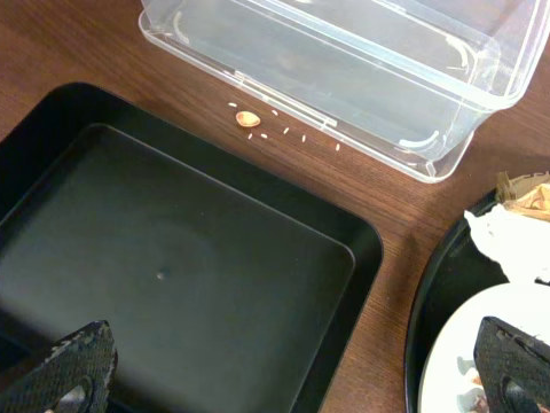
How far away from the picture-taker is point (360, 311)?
24.2 centimetres

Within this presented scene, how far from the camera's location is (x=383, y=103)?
0.288 m

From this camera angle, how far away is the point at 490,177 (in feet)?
1.047

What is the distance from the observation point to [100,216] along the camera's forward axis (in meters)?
0.291

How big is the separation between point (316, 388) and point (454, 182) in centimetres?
20.5

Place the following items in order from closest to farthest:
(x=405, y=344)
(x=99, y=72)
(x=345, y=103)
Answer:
1. (x=405, y=344)
2. (x=345, y=103)
3. (x=99, y=72)

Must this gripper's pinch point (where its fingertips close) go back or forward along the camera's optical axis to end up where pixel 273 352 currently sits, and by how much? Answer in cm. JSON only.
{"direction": "forward", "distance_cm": 16.4}

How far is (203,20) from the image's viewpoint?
0.315 metres

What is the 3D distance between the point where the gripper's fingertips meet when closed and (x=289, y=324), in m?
0.179

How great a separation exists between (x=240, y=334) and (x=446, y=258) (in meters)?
0.162

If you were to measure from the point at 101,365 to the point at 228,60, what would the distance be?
304mm

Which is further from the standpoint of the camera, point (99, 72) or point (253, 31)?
point (99, 72)

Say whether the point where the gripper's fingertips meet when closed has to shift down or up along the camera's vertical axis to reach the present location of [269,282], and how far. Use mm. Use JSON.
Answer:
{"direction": "down", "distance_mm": 22}

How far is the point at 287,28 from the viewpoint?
0.842 feet

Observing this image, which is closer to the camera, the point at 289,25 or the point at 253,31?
the point at 289,25

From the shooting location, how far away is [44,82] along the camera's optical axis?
0.337 meters

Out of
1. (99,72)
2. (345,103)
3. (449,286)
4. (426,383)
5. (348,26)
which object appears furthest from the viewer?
(348,26)

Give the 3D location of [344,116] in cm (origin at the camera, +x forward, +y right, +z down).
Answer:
(32.5, 6.1, -7.9)

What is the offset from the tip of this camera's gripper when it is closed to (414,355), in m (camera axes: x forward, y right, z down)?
(0.150, 0.089, 0.066)

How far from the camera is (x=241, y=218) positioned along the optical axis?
0.963ft

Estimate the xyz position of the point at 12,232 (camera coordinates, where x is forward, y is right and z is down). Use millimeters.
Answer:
(285, -193, 19)

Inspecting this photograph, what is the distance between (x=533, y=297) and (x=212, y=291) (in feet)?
0.762

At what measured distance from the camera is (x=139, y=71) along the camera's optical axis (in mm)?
345

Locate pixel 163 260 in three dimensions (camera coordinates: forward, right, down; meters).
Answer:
(0.280, -0.082, 0.040)

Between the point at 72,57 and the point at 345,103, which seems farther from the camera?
the point at 72,57

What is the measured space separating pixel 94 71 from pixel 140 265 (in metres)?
0.188

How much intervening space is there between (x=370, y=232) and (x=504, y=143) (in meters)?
0.186
